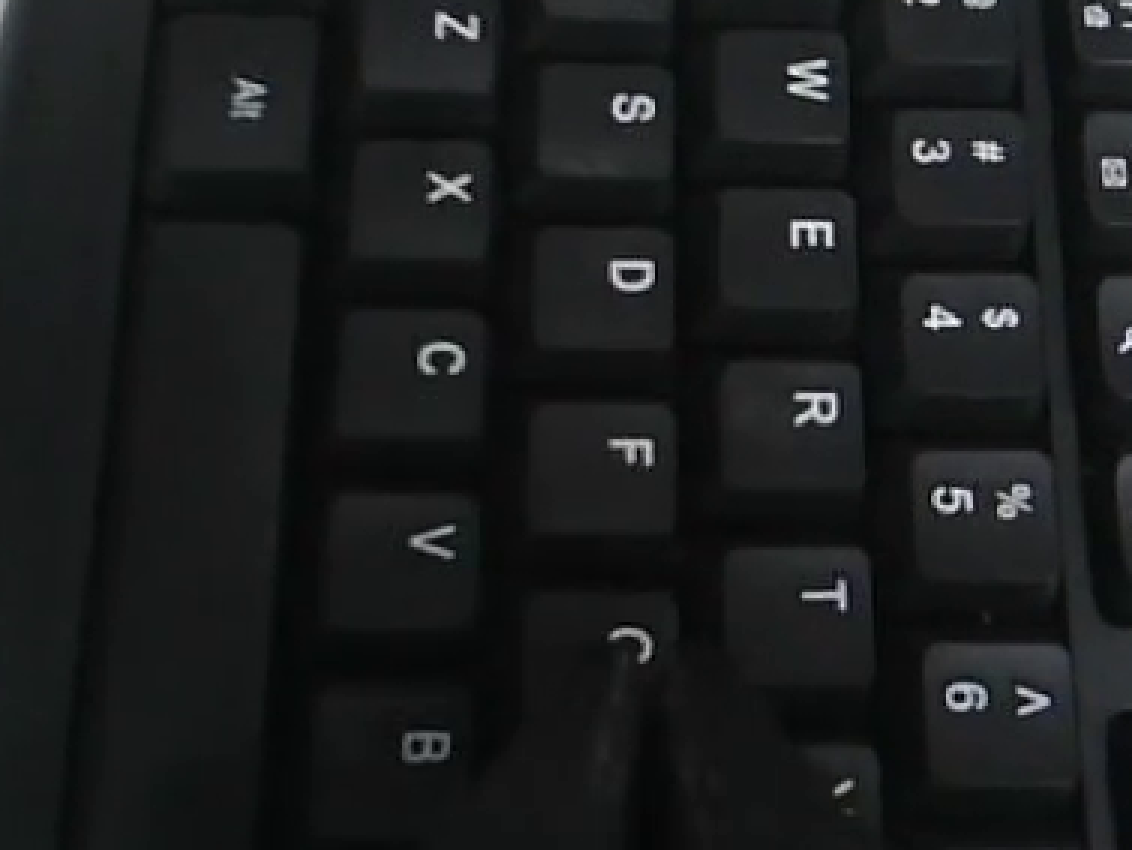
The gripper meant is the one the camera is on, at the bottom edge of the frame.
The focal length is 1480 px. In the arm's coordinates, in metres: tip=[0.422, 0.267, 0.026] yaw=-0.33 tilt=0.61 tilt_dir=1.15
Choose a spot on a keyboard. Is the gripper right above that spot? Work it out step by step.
Keyboard: at (647, 202)
Spot straight below the gripper: (628, 820)
Error right in the image ~ 0.001 m
Error up in the image ~ 0.063 m
Image right, in the arm's axes = (cos(yaw), sin(yaw)) = (cos(-0.33), sin(-0.33)) = (0.946, -0.324)
Image up, in the arm's axes = (-sin(yaw), cos(yaw)) = (0.324, 0.946)
Move = error right * image right + error up * image up = 0.001 * (0.946, -0.324) + 0.063 * (0.324, 0.946) = (0.021, 0.059) m
Target = tip + move = (0.422, 0.267) + (0.021, 0.059) = (0.443, 0.326) m
Length of the move = sqrt(0.021**2 + 0.059**2) = 0.063 m
Lined up (within 0.02 m)? 0.063 >= 0.02, so no
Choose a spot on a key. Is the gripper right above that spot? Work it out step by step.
Key: at (232, 142)
Spot straight below the gripper: (628, 820)
Error right in the image ~ -0.042 m
Error up in the image ~ 0.067 m
Image right, in the arm's axes = (cos(yaw), sin(yaw)) = (cos(-0.33), sin(-0.33)) = (0.946, -0.324)
Image up, in the arm's axes = (-sin(yaw), cos(yaw)) = (0.324, 0.946)
Move = error right * image right + error up * image up = -0.042 * (0.946, -0.324) + 0.067 * (0.324, 0.946) = (-0.018, 0.077) m
Target = tip + move = (0.422, 0.267) + (-0.018, 0.077) = (0.404, 0.344) m
Length of the move = sqrt((-0.018)**2 + 0.077**2) = 0.079 m
Lined up (within 0.02 m)? 0.079 >= 0.02, so no
